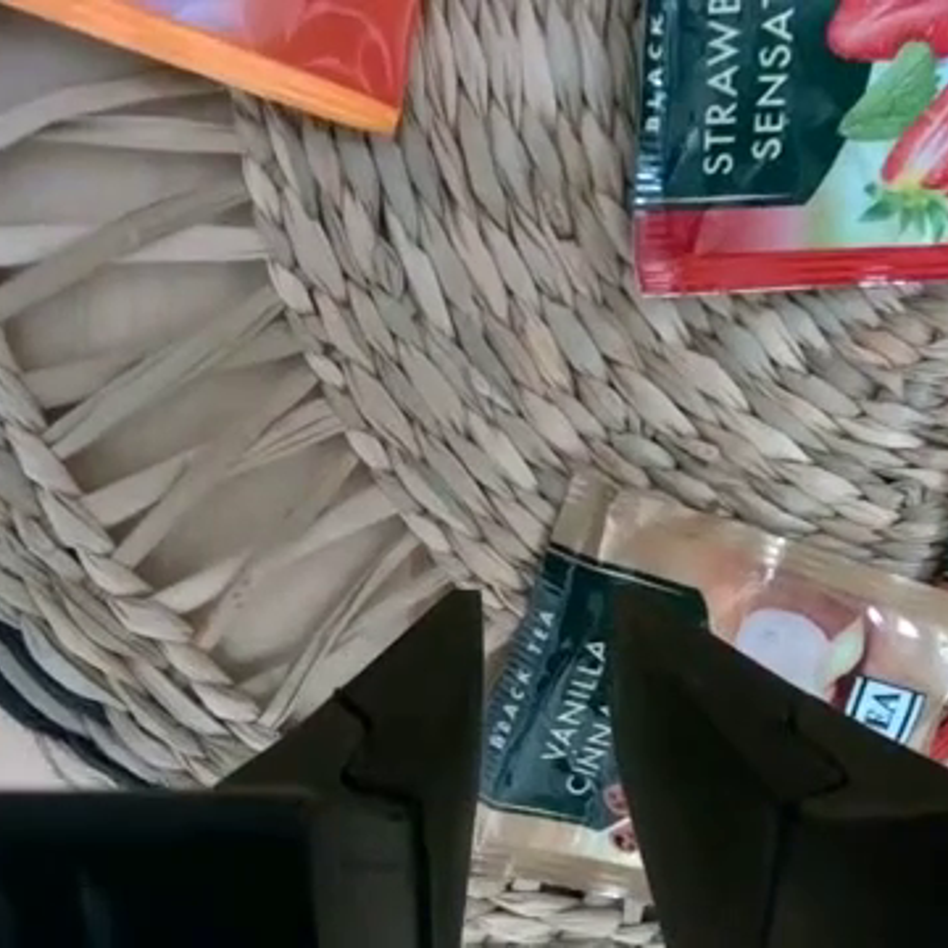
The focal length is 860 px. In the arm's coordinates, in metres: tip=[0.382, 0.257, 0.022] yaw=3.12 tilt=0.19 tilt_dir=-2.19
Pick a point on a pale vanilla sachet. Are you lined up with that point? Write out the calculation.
Pale vanilla sachet: at (556, 722)
Where the gripper would land: (529, 592)
Error right in the image ≈ 0.004 m
Error up in the image ≈ -0.021 m
Image right, in the arm's axes = (cos(yaw), sin(yaw)) = (cos(3.12), sin(3.12)) = (-1.000, 0.022)
Image up, in the arm's axes = (-sin(yaw), cos(yaw)) = (-0.022, -1.000)
Move = error right × image right + error up × image up = 0.004 × (-1.000, 0.022) + (-0.021) × (-0.022, -1.000) = (-0.004, 0.021) m
Target = tip + move = (0.382, 0.257) + (-0.004, 0.021) = (0.378, 0.278) m
Length of the move = √((-0.004)² + 0.021²) = 0.021 m
Lined up (within 0.02 m)? 0.021 ≥ 0.02, so no
